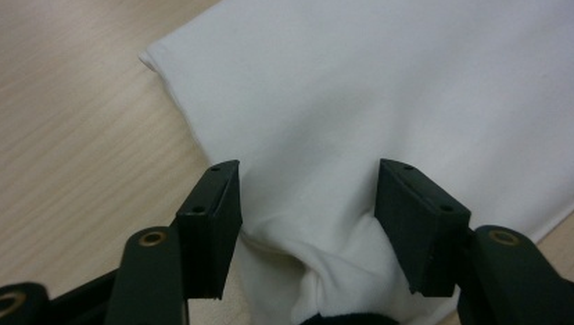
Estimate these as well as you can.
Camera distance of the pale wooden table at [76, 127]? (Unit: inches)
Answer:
6.2 inches or so.
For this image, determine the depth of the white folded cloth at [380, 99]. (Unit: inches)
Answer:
The depth is 4.5 inches.
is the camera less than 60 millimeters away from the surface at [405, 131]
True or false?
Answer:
false
